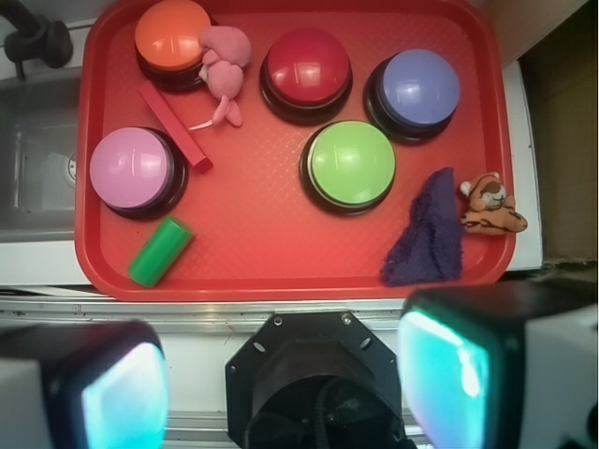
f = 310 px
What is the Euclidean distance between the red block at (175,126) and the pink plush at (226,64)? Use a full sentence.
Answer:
The 3D distance between the red block at (175,126) and the pink plush at (226,64) comes to 7.3 cm.
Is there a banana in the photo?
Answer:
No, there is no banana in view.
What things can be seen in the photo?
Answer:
Round buttons, blocks, soft toys, a cloth, a tray, a sink
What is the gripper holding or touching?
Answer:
Nothing
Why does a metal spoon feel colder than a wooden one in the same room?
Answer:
Metal carries heat away from your hand faster than wood does.
